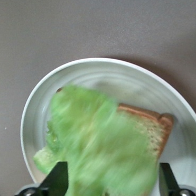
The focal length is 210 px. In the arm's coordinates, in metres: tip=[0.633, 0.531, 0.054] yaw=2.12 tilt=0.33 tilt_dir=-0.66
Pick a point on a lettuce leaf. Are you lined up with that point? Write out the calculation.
Lettuce leaf: pixel (99, 146)
Where the gripper would land: (124, 158)
Gap right in the picture ~ -0.022 m
Gap up in the picture ~ 0.010 m
Picture right, in the arm's axes = (cos(yaw), sin(yaw)) = (cos(2.12), sin(2.12)) = (-0.522, 0.853)
Picture up, in the arm's axes = (-sin(yaw), cos(yaw)) = (-0.853, -0.522)
Move = gap right * picture right + gap up * picture up = -0.022 * (-0.522, 0.853) + 0.010 * (-0.853, -0.522) = (0.003, -0.024) m
Goal = tip + move = (0.633, 0.531) + (0.003, -0.024) = (0.636, 0.507) m
Length of the move = sqrt(0.003**2 + (-0.024)**2) = 0.024 m
Lined up (within 0.02 m)? 0.024 >= 0.02, so no
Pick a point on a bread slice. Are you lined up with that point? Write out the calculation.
Bread slice: pixel (151, 128)
Where the gripper would land: (124, 158)
Gap right in the picture ~ 0.022 m
Gap up in the picture ~ 0.026 m
Picture right, in the arm's axes = (cos(yaw), sin(yaw)) = (cos(2.12), sin(2.12)) = (-0.522, 0.853)
Picture up, in the arm's axes = (-sin(yaw), cos(yaw)) = (-0.853, -0.522)
Move = gap right * picture right + gap up * picture up = 0.022 * (-0.522, 0.853) + 0.026 * (-0.853, -0.522) = (-0.034, 0.005) m
Goal = tip + move = (0.633, 0.531) + (-0.034, 0.005) = (0.599, 0.536) m
Length of the move = sqrt((-0.034)**2 + 0.005**2) = 0.034 m
Lined up (within 0.02 m)? 0.034 >= 0.02, so no
